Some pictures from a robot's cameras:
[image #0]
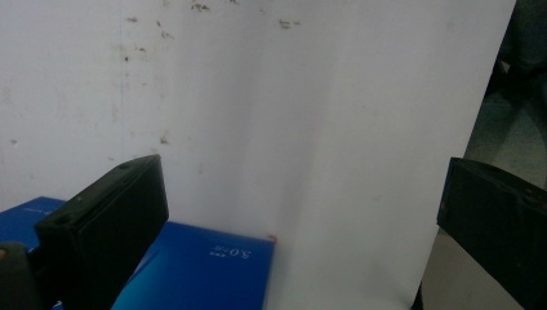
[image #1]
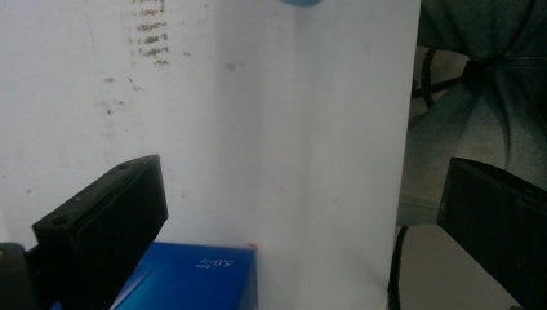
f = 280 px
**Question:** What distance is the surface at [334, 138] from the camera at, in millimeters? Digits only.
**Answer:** 264

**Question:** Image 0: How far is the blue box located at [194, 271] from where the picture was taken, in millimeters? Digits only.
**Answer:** 211

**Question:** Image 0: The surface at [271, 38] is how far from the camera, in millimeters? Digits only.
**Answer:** 221

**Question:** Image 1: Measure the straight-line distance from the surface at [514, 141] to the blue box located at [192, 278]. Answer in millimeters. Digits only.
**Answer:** 399

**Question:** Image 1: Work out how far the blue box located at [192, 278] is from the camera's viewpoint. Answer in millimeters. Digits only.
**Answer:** 257

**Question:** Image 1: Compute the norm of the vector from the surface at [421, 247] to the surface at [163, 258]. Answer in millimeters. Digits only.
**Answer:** 988

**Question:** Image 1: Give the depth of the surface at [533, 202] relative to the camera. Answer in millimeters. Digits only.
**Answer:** 62

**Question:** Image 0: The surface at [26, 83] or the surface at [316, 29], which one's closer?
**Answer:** surface at [316, 29]

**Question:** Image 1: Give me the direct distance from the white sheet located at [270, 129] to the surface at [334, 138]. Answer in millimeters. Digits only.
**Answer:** 62

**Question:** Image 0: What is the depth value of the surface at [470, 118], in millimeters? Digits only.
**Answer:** 221

